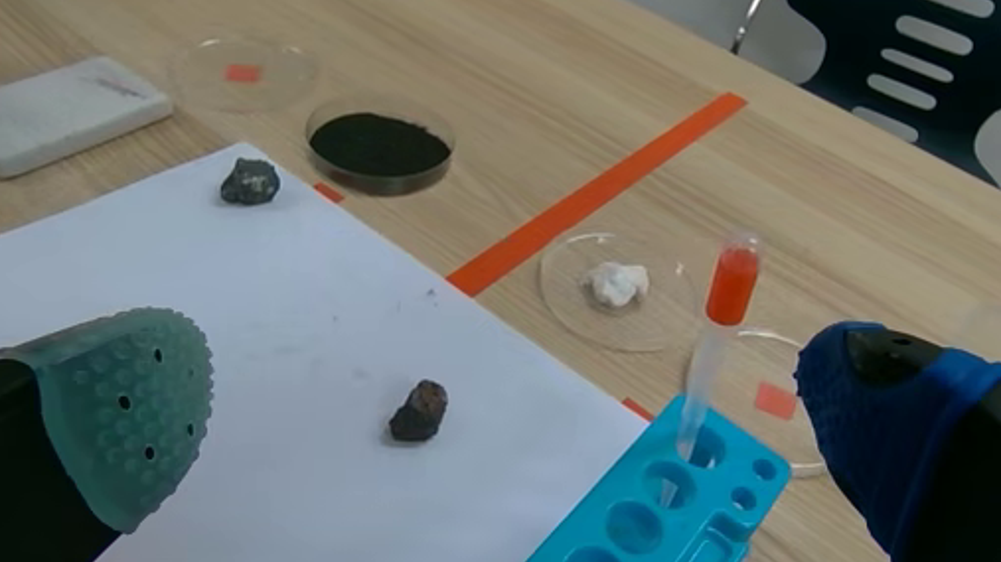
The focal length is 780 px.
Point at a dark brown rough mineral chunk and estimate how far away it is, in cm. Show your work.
Location: (419, 417)
Opposite edges: (402, 440), (442, 386)
Span in the image = sqrt((442 - 402)^2 + (440 - 386)^2) = 67 px
Real span ≈ 2.8 cm
Distance = focal length * real span / span in the image = 780 * 2.8 / 67 = 32.6 cm
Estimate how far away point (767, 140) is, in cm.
57.0
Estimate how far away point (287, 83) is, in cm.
50.5
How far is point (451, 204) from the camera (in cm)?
45.3
